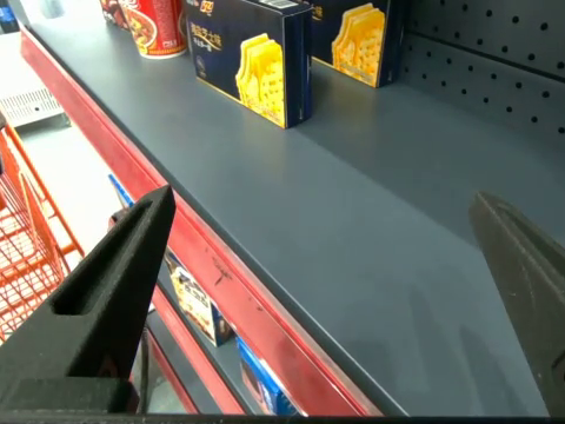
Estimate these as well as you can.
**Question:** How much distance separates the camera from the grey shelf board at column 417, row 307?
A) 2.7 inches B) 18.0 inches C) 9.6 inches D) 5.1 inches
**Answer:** C)

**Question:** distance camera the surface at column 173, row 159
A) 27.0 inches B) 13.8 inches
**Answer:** B)

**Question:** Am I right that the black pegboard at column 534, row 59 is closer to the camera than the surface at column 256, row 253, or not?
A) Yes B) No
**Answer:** B)

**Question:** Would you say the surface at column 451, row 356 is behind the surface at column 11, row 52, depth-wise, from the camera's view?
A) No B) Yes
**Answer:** A)

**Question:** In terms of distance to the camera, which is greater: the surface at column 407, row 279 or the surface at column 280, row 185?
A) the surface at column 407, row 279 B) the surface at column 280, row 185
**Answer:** B)

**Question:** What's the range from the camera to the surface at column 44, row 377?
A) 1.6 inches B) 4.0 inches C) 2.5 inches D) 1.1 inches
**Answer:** C)

